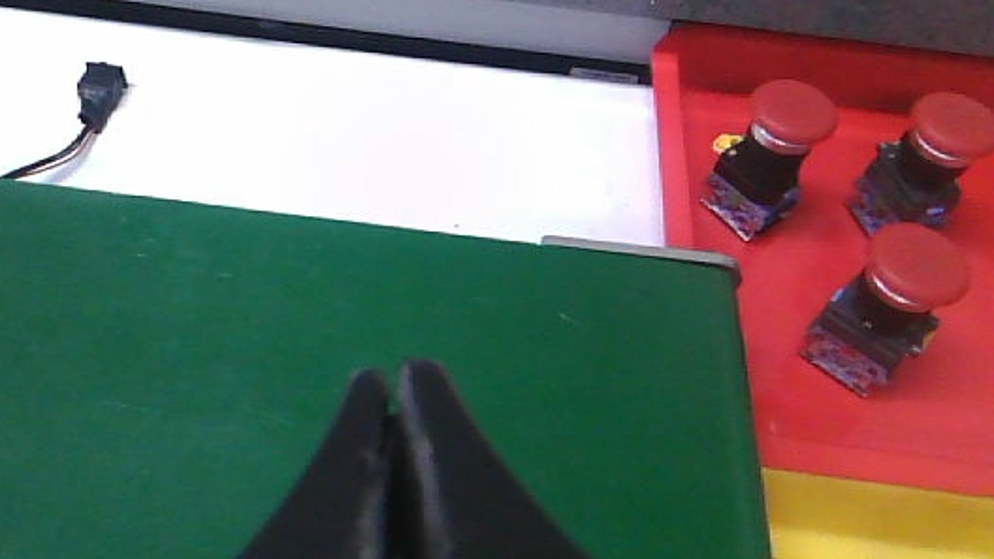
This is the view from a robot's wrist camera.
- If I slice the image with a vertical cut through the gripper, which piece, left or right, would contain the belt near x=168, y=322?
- Left.
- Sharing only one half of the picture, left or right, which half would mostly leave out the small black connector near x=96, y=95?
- Right.
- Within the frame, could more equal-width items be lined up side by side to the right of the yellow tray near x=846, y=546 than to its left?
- No.
